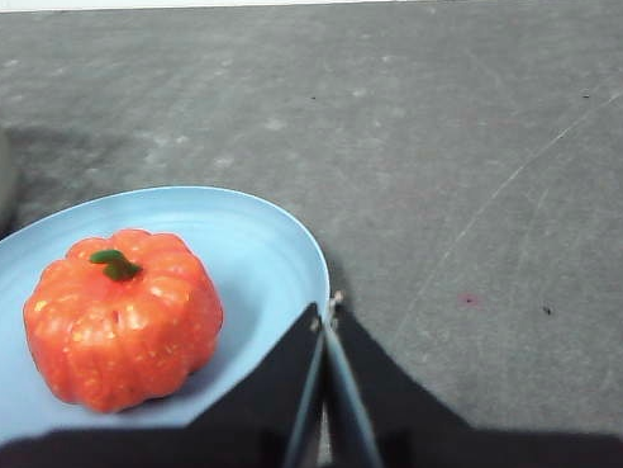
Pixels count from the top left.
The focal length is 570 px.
Prompt: Estimate how far the pumpkin @ column 122, row 316 lies from pixel column 612, row 354 in the physical scene.
A. 12.3 in
B. 5.7 in
C. 3.9 in
D. 8.4 in
Response: D

Prompt: Which is the more faraway one, the pumpkin @ column 122, row 316 or pixel column 275, row 317?
A. the pumpkin @ column 122, row 316
B. pixel column 275, row 317
Response: B

Prompt: Estimate the depth separation of pixel column 147, row 36 relative to pixel column 105, row 410.
A. 4.5 in
B. 17.3 in
C. 8.8 in
D. 33.8 in
Response: B

Prompt: What distance is there between pixel column 147, row 36 and pixel column 101, row 379?
A. 93.7 in
B. 44.9 in
C. 21.6 in
D. 195.4 in
Response: C

Prompt: Along the viewing direction, how far away is pixel column 101, row 379?
A. 9.0 in
B. 5.2 in
C. 1.8 in
D. 3.1 in
Response: A

